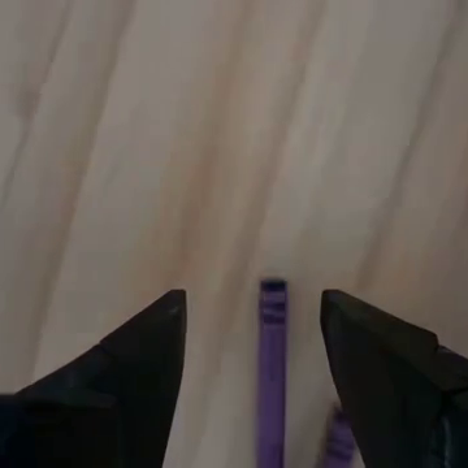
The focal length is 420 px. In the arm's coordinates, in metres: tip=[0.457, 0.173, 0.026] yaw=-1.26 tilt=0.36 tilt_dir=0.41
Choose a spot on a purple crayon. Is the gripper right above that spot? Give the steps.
Purple crayon: pixel (271, 358)
Going straight down, the gripper lands at: (261, 302)
Gap right in the image ≈ 0.003 m
Gap up in the image ≈ -0.017 m
Image right, in the arm's axes = (cos(yaw), sin(yaw)) = (cos(-1.26), sin(-1.26)) = (0.306, -0.952)
Image up, in the arm's axes = (-sin(yaw), cos(yaw)) = (0.952, 0.306)
Move = gap right × image right + gap up × image up = 0.003 × (0.306, -0.952) + (-0.017) × (0.952, 0.306) = (-0.015, -0.008) m
Goal = tip + move = (0.457, 0.173) + (-0.015, -0.008) = (0.442, 0.165) m
Length of the move = √((-0.015)² + (-0.008)²) = 0.017 m
Lined up (within 0.02 m)? 0.017 < 0.02, so yes
